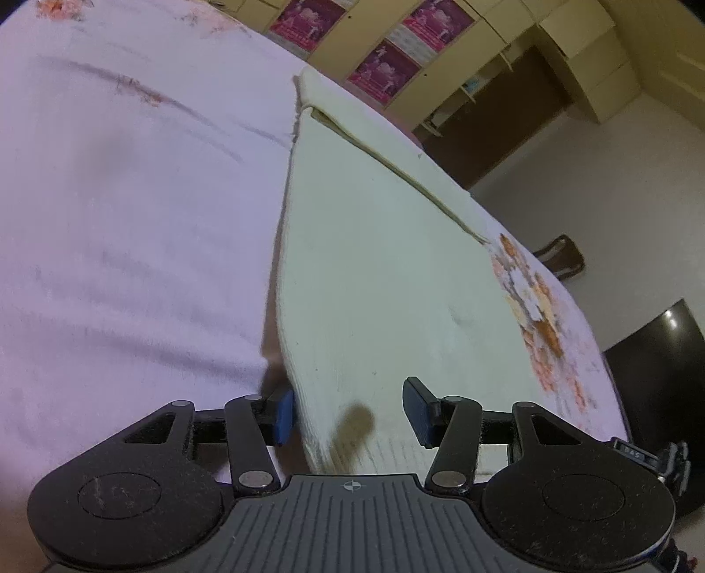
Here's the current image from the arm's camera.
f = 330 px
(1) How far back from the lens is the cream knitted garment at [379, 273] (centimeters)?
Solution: 24.7cm
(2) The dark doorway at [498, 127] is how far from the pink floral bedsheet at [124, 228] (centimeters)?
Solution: 362.3cm
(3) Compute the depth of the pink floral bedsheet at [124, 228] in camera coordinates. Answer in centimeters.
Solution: 12.3cm
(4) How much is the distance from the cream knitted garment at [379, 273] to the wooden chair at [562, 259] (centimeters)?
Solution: 270.0cm
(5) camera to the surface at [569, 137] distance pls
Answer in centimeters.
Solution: 251.9cm
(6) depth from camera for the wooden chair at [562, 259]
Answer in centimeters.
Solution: 231.9cm
